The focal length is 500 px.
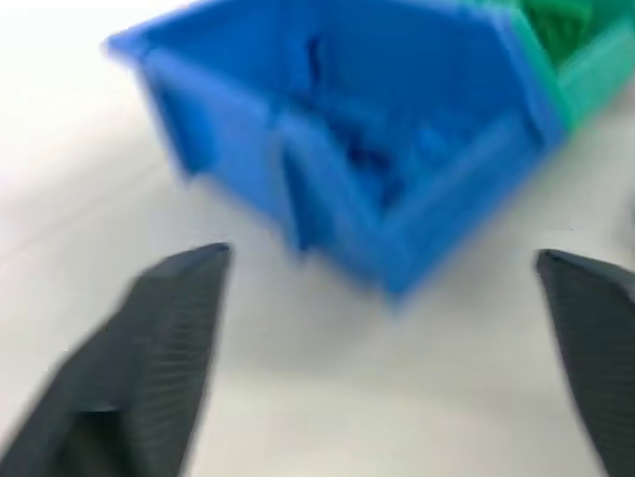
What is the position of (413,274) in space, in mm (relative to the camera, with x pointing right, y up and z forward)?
(32, -12, 166)

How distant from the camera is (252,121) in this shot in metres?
0.18

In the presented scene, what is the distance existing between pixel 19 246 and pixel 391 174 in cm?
18.8

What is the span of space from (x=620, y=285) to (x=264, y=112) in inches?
5.14

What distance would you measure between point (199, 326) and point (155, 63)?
16.1 centimetres

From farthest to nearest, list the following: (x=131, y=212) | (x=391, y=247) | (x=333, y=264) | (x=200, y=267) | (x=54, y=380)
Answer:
(x=131, y=212) > (x=333, y=264) > (x=391, y=247) > (x=200, y=267) > (x=54, y=380)

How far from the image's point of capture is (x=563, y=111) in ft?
0.68

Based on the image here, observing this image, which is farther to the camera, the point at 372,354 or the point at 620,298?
the point at 372,354

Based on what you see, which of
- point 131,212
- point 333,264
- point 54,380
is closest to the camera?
point 54,380

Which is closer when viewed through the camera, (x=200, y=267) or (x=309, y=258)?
(x=200, y=267)

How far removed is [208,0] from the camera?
23.5 centimetres

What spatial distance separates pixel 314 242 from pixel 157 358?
14.0 centimetres

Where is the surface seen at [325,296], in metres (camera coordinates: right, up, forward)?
(0.003, -0.023, 0.198)

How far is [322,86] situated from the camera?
284mm

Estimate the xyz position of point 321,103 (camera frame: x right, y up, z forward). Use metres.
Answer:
(0.002, 0.075, 0.277)

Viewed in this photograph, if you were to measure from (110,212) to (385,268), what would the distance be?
0.548ft

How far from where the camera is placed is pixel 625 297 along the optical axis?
0.07 metres

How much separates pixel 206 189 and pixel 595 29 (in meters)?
0.23

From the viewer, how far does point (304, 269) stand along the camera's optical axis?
0.690 ft

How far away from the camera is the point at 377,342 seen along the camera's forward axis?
0.589 feet

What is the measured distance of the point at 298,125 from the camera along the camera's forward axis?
0.17m

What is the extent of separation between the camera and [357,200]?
0.16m

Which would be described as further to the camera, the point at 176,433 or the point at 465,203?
the point at 465,203
